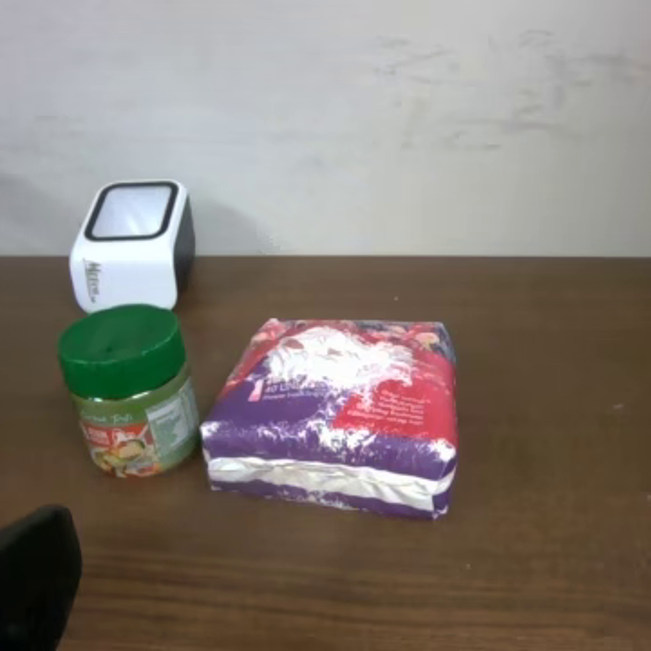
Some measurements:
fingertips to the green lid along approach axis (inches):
8.1
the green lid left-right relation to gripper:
left
